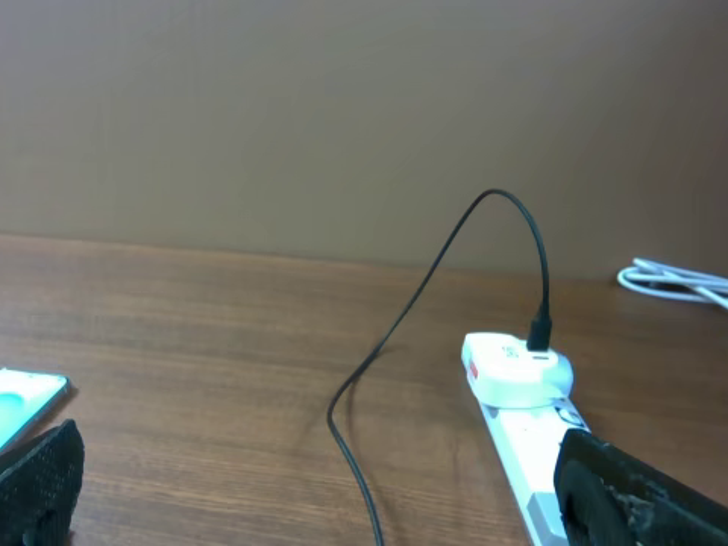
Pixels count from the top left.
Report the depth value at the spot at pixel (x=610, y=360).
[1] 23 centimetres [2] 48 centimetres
2

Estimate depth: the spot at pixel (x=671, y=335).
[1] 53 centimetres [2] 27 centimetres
1

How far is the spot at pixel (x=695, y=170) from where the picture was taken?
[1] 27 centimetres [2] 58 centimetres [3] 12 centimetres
2

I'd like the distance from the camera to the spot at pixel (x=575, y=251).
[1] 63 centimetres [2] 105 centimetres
1

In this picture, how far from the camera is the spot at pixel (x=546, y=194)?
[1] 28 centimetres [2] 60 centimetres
2

